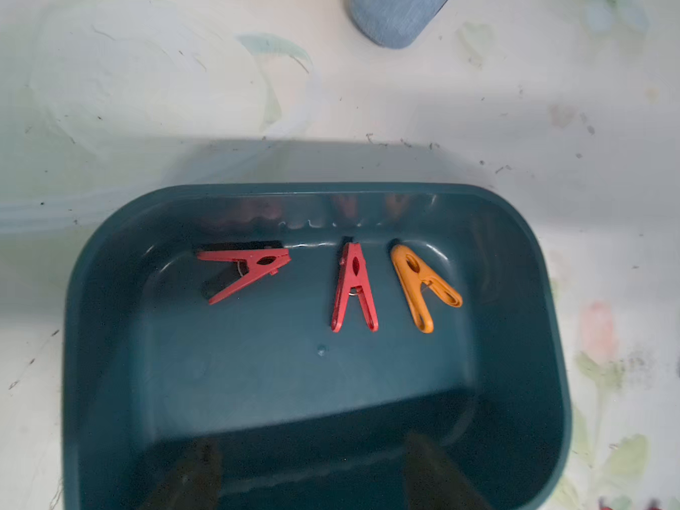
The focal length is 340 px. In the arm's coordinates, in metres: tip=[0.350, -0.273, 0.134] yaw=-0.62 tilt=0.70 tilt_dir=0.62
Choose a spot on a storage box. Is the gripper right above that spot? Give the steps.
Storage box: at (257, 386)
Spot straight below the gripper: (260, 373)
Error right in the image ≈ -0.003 m
Error up in the image ≈ -0.007 m
Image right, in the arm's axes = (cos(yaw), sin(yaw)) = (cos(-0.62), sin(-0.62)) = (0.814, -0.581)
Image up, in the arm's axes = (-sin(yaw), cos(yaw)) = (0.581, 0.814)
Move = error right × image right + error up × image up = -0.003 × (0.814, -0.581) + (-0.007) × (0.581, 0.814) = (-0.007, -0.004) m
New position = tip + move = (0.350, -0.273) + (-0.007, -0.004) = (0.343, -0.277) m
Length of the move = √((-0.007)² + (-0.004)²) = 0.008 m
Lined up (within 0.02 m)? 0.008 < 0.02, so yes
